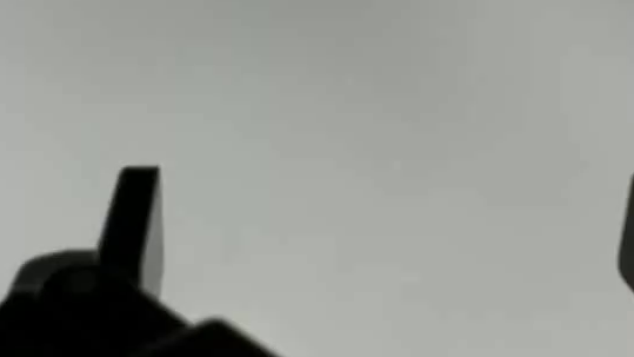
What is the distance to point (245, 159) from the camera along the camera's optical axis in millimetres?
530

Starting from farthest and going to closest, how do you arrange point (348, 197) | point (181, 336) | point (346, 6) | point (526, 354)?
point (526, 354), point (348, 197), point (346, 6), point (181, 336)

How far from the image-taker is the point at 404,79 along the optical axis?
20.00 inches

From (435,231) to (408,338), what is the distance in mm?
78

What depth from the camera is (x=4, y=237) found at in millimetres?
557

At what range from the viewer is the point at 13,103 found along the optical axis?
51.9 cm

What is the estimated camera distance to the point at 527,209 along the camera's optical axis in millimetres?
538

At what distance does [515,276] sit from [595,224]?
0.057 m

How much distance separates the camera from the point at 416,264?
0.556 m

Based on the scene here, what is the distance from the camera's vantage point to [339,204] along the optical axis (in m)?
0.541

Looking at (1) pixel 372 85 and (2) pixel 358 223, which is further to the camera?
(2) pixel 358 223

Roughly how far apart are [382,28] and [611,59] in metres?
0.129

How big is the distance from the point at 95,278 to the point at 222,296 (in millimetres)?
459

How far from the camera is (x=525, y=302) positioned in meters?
0.564

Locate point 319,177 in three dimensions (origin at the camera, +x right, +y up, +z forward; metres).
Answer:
(0.001, 0.001, 0.534)

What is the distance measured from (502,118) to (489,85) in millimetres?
22

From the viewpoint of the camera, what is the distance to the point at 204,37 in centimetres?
50.0

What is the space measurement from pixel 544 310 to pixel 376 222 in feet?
0.393

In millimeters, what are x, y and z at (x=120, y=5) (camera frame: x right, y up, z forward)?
(-116, 102, 494)

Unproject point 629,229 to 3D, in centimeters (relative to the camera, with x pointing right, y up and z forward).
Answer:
(5.7, -0.9, 16.8)

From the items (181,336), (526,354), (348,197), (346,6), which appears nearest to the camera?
(181,336)

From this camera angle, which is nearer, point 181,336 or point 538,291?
point 181,336

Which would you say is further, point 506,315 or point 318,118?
point 506,315
